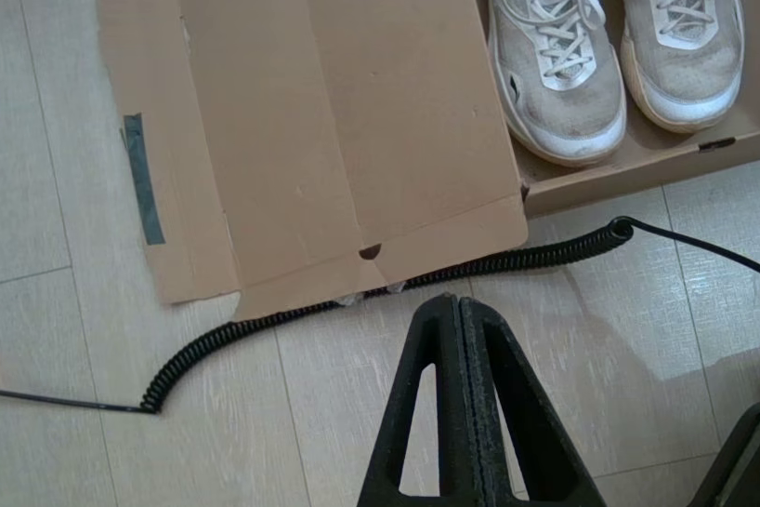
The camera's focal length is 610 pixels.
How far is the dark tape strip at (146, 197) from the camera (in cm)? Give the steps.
Real span: about 14.6 cm
Edges: (130, 115), (155, 243)
Span in pixels = sqrt((155 - 130)^2 + (243 - 115)^2) = 130 px
Depth = focal length * real span / span in pixels = 610 * 14.6 / 130 = 68.5 cm
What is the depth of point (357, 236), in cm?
59.6
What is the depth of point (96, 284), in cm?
67.6
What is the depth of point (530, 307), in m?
0.63
